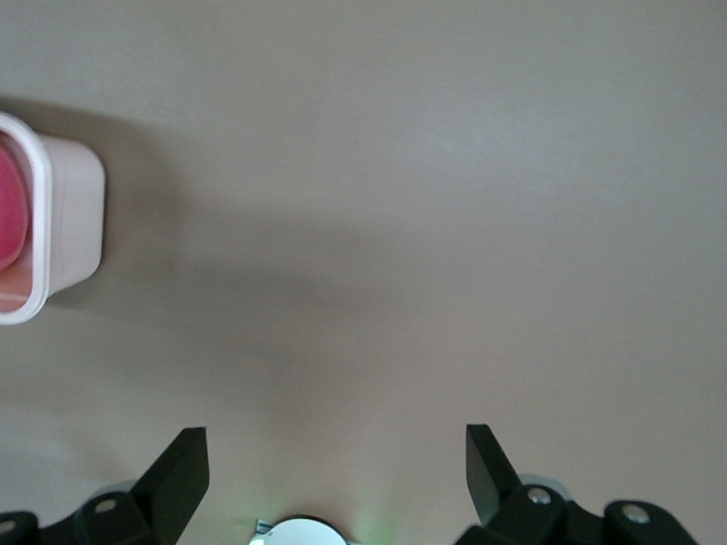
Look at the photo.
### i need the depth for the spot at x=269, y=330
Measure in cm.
63 cm

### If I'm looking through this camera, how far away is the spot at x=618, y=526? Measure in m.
0.09 m

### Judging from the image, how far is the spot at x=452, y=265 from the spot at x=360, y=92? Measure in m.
0.25 m

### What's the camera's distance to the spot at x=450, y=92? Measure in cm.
54 cm

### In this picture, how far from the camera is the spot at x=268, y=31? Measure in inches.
21 in

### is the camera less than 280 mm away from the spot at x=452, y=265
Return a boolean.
false

